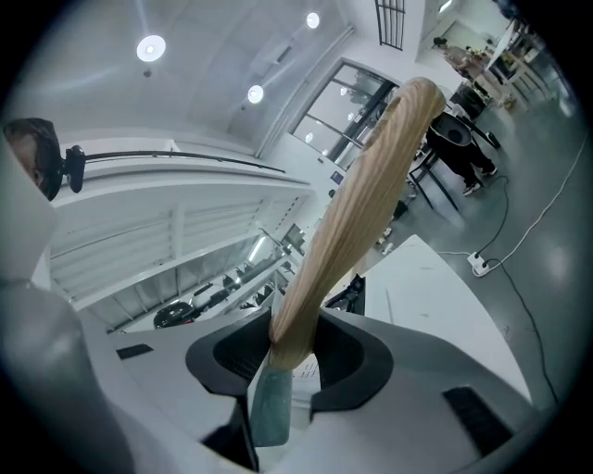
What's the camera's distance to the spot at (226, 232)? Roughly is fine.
2.8 m
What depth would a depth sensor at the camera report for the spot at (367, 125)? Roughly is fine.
3.1 m
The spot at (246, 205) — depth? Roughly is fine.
2.7 m
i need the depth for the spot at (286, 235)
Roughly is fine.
4.9 m
